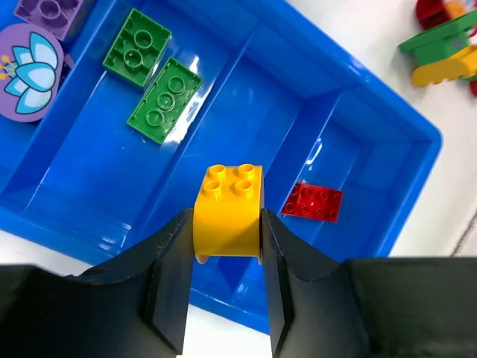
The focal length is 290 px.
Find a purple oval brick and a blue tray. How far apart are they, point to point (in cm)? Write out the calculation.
Purple oval brick: pixel (30, 51), depth ~ 18.7 cm
Blue tray: pixel (285, 104), depth ~ 27.5 cm
Difference in the image plane ~ 17.8 cm
Depth difference = 27.5 - 18.7 = 8.8 cm
Total distance = sqrt(difference in the image plane**2 + depth difference**2) = sqrt(17.8**2 + 8.8**2) = 19.9 cm
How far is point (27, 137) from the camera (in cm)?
21.7
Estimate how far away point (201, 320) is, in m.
0.275
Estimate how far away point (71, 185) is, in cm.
22.8
